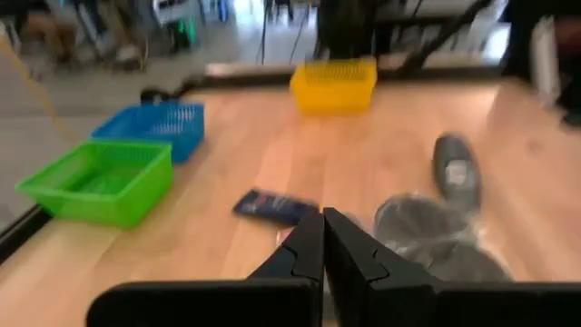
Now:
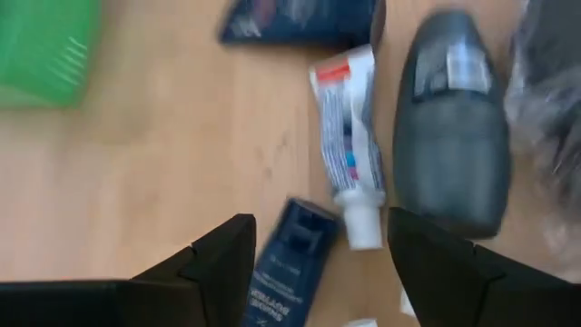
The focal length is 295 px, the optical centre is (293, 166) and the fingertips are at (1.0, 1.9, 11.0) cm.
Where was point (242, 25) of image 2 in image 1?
[248, 205]
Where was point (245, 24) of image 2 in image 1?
[250, 205]
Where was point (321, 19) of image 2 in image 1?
[286, 208]
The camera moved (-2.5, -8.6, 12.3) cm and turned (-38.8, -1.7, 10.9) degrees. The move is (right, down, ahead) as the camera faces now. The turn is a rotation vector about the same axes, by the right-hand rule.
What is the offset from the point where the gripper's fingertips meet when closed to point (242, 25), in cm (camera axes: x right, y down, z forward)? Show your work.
Match in image 1: (248, 205)
Lens distortion: small
Corrected for the turn = (248, 205) rotated by (38.8, 1.7, -10.9) degrees = (239, -2)
Disparity in y = -2 - 25 = -27 px
Pixels from centre = -2 - 166 = -168 px
Depth = (focal length · move down - pixels from centre · move ahead) / disparity = (295 · (-8.6) - (-168) · 12.3) / (-27) = (-2537 - (-2066.4)) / (-27) = -470.6 / (-27) = 17.4 cm
Right of the camera = (x - centre x) · depth / focal length = (242 - 293) · 17.4 / 295 = -3.0 cm
Down from the camera = (y - centre y) · depth / focal length = (25 - 166) · 17.4 / 295 = -8.3 cm
From the fingertips = (right, down, depth) - fingertips = (-3.0, -8.3, 17.4) - (1.0, 1.9, 11.0) = (-4.0, -10.2, 6.4) cm
Between the fingers? no
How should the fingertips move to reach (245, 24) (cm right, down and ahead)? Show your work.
Match in image 1: (250, 205)
Lens distortion: small
Corrected for the turn = (250, 205) rotated by (38.8, 1.7, -10.9) degrees = (241, -3)
Disparity in y = -3 - 24 = -27 px
Pixels from centre = -3 - 166 = -169 px
Depth = (focal length · move down - pixels from centre · move ahead) / disparity = (295 · (-8.6) - (-169) · 12.3) / (-27) = (-2537 - (-2078.7)) / (-27) = -458.3 / (-27) = 17.0 cm
Right of the camera = (x - centre x) · depth / focal length = (245 - 293) · 17.0 / 295 = -2.8 cm
Down from the camera = (y - centre y) · depth / focal length = (24 - 166) · 17.0 / 295 = -8.2 cm
From the fingertips = (right, down, depth) - fingertips = (-2.8, -8.2, 17.0) - (1.0, 1.9, 11.0) = (-3.8, -10.1, 6.0) cm
Between the fingers? no
